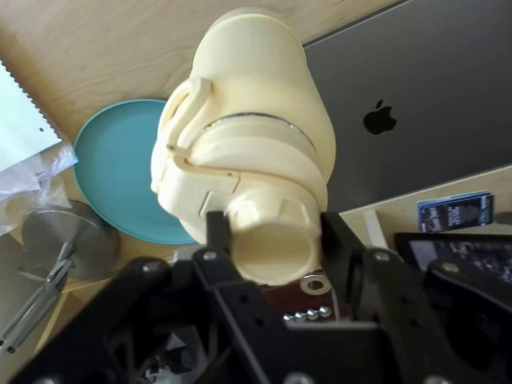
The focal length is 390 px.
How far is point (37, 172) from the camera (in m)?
0.585
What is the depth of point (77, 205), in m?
0.640
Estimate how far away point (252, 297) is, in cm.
9.7
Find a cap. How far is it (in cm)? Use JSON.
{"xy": [274, 230], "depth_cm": 15.5}
